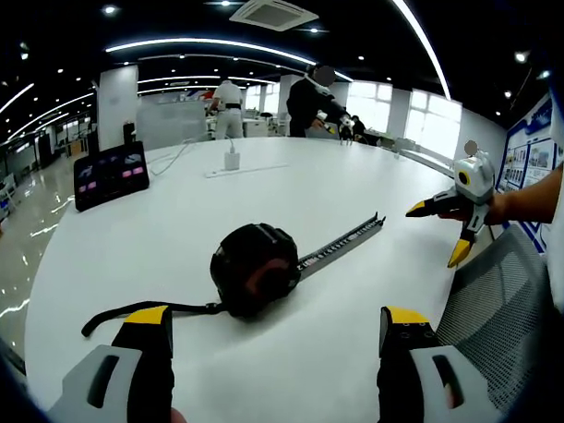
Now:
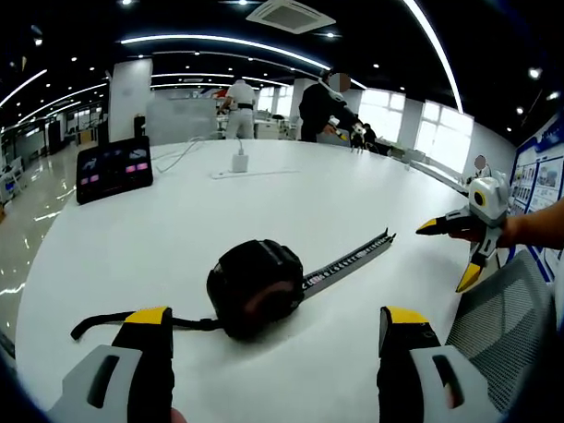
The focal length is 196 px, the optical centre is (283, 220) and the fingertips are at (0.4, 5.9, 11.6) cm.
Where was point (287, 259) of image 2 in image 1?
[281, 238]
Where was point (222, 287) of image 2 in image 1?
[224, 267]
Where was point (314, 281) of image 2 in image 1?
[309, 263]
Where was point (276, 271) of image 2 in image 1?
[272, 248]
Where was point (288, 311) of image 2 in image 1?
[286, 291]
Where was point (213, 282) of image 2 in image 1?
[216, 265]
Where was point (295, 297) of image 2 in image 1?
[292, 276]
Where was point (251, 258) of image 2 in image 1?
[249, 238]
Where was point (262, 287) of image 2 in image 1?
[261, 264]
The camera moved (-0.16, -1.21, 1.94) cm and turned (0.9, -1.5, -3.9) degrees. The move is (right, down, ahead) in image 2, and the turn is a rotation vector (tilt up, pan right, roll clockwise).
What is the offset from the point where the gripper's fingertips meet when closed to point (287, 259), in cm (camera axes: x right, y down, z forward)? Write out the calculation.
Same point in image 1: (281, 238)
Lens distortion: small
Corrected for the turn = (281, 238) rotated by (-0.9, 1.5, 3.9) degrees = (285, 241)
Shift in y = 241 - 259 = -18 px
Pixels from centre = 241 - 220 = 21 px
Depth = (focal length × move down - pixels from centre × move ahead) / shift = (196 × (-1.21) - 21 × 1.94) / (-18) = (-237.16 - 40.74) / (-18) = -277.9 / (-18) = 15.4 cm
Right of the camera = (x - centre x) × depth / focal length = (287 - 283) × 15.4 / 196 = 0.3 cm
Down from the camera = (y - centre y) × depth / focal length = (259 - 220) × 15.4 / 196 = 3.1 cm
From the fingertips = (right, down, depth) - fingertips = (0.3, 3.1, 15.4) - (0.4, 5.9, 11.6) = (-0.1, -2.8, 3.8) cm
Would the fingertips close on that exact spot? no
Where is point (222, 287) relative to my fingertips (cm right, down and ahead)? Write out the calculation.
Same point in image 1: (224, 267)
Lens distortion: too large to triangulate
Estimated depth ≈ 13.8 cm
Right of the camera ≈ -4.7 cm
Down from the camera ≈ 5.1 cm
From the fingertips = (right, down, depth) - fingertips = (-4.7, 5.1, 13.8) - (0.4, 5.9, 11.6) = (-5.1, -0.8, 2.2) cm
Would the fingertips close on that exact spot? no
